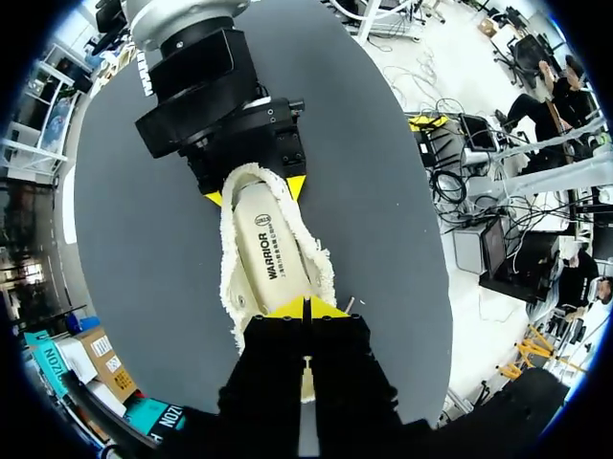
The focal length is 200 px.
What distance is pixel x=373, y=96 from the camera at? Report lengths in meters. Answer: 0.234 meters.
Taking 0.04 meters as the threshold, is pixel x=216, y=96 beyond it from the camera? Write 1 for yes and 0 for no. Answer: 1
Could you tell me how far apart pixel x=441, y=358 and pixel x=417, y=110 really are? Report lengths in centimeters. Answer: 133.4 centimeters.
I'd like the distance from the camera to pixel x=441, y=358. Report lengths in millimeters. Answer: 240 millimeters.
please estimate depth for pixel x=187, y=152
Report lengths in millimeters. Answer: 168 millimeters.
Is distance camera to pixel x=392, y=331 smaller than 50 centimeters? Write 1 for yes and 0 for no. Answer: 1
